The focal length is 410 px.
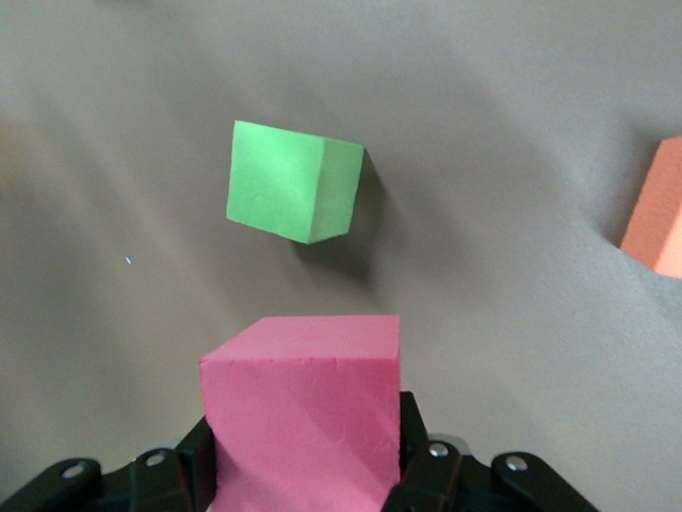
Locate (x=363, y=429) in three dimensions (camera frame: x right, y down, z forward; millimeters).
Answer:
(6, 49, 118)

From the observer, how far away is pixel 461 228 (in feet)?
0.840

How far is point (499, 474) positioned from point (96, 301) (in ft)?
1.378

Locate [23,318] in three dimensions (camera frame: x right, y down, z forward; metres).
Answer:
(-0.364, 0.069, 0.464)

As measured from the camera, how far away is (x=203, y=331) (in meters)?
0.358

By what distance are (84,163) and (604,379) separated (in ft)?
1.473

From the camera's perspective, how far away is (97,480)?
102 millimetres

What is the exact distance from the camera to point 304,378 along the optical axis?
0.117 metres

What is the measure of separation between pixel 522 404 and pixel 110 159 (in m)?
0.386

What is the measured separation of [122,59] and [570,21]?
0.334 meters

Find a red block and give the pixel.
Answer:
(303, 411)

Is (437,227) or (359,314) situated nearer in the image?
(437,227)

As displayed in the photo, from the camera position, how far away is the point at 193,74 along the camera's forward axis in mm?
317

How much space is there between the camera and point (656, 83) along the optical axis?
0.206 meters

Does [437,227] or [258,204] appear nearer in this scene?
[258,204]

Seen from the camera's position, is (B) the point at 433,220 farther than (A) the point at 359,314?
No

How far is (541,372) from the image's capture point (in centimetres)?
25.1

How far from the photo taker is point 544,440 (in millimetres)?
257
